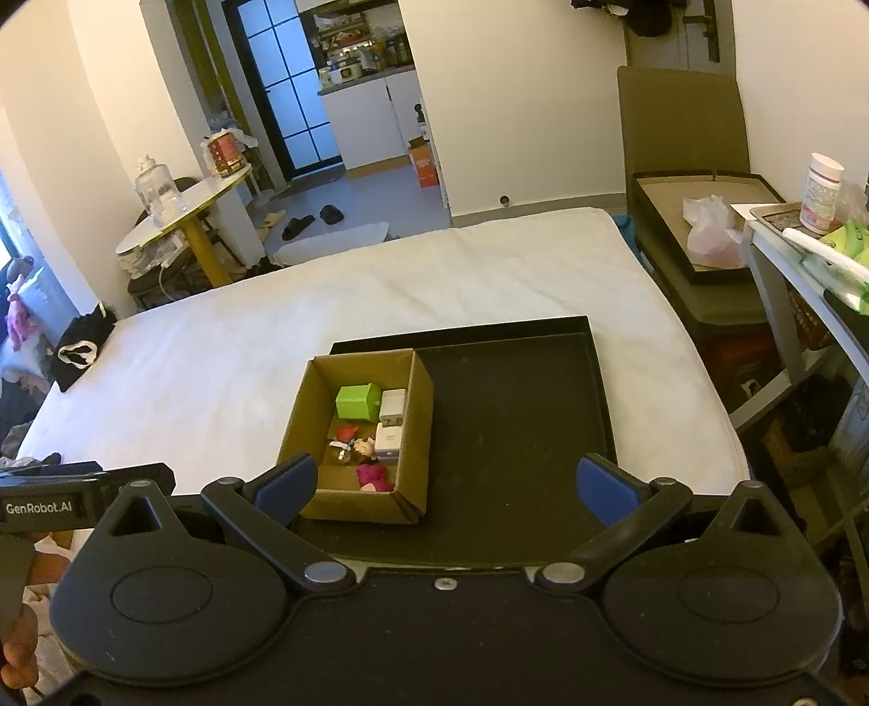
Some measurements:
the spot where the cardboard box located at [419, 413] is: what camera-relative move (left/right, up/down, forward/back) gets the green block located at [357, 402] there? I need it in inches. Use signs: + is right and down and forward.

(3, 0, -2)

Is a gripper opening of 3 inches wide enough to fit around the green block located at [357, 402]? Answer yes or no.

yes

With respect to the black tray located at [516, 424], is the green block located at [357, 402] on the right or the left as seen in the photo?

left

